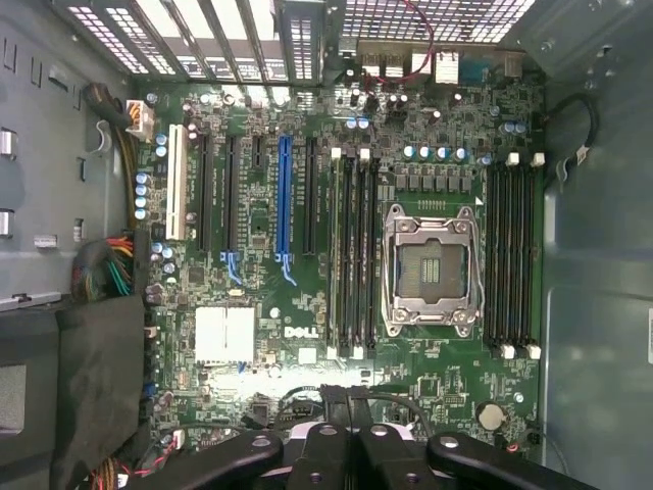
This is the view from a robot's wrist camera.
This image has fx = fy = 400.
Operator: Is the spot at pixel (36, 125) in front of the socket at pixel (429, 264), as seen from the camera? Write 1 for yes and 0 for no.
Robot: 1
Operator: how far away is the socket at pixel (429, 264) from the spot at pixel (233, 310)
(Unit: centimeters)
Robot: 15.7 centimeters.
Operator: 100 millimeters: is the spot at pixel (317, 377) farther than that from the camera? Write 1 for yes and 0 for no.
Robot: 1
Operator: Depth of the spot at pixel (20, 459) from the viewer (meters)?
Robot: 0.181 meters.
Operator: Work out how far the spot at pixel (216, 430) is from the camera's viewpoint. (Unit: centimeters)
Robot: 31.5 centimeters.
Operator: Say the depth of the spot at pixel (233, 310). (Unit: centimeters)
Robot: 31.0 centimeters.
